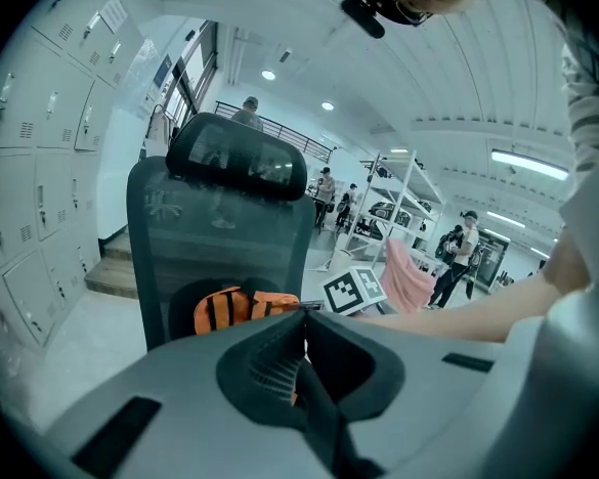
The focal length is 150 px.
pixel 164,279 range from camera = 30.3 cm
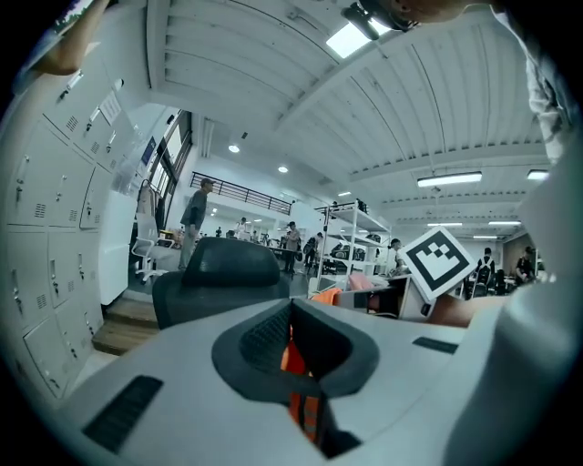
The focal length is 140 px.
pixel 208,302 range from camera = 40.3 cm
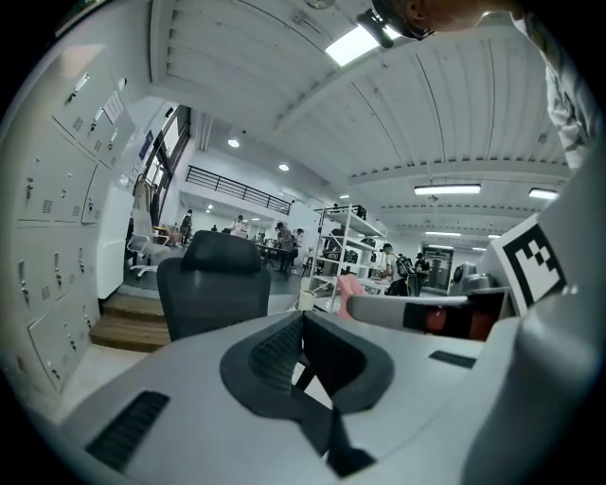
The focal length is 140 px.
pixel 380,289 range from camera = 231.7 cm
